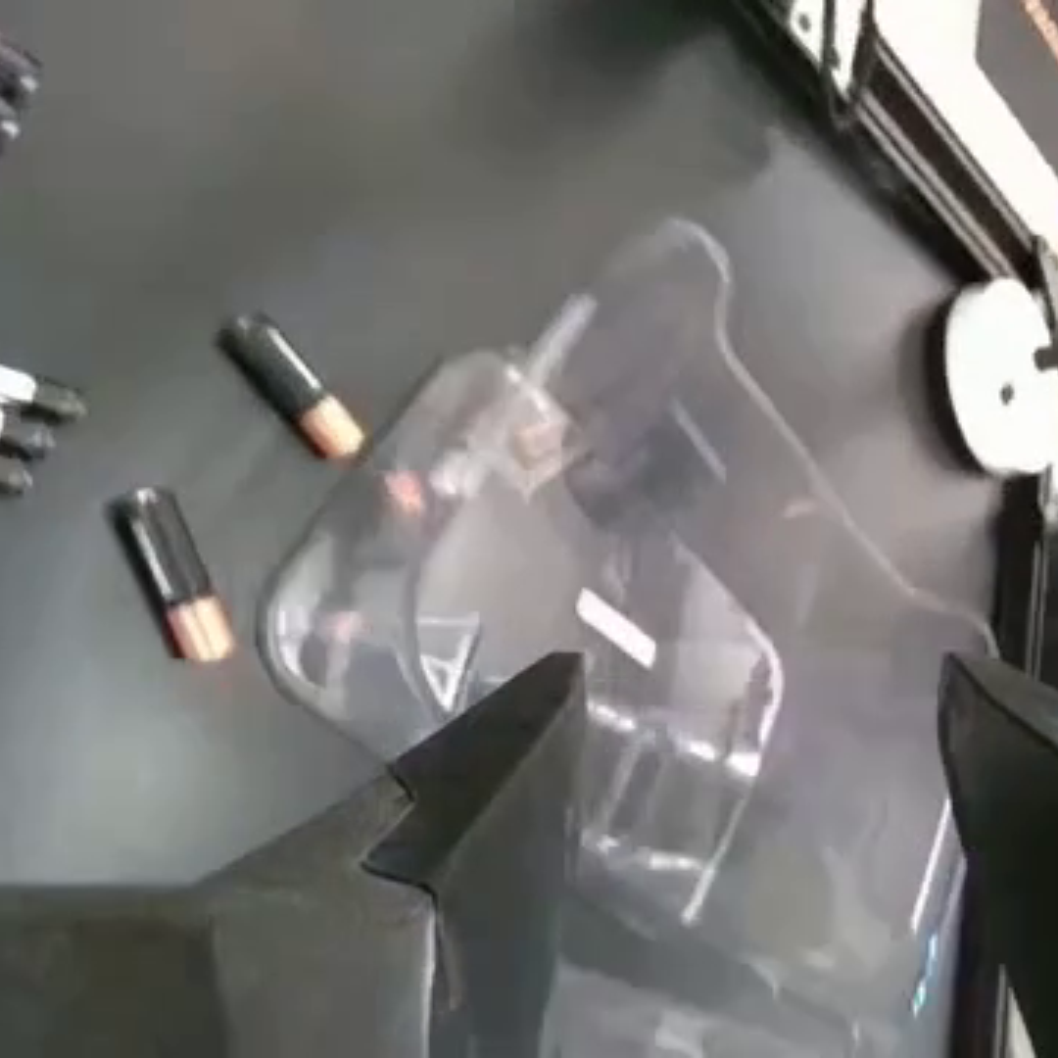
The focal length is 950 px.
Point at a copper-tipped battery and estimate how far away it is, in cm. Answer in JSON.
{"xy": [174, 574], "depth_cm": 27.1}
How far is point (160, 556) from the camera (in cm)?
27.0
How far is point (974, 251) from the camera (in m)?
0.622
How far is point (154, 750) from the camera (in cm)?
26.5
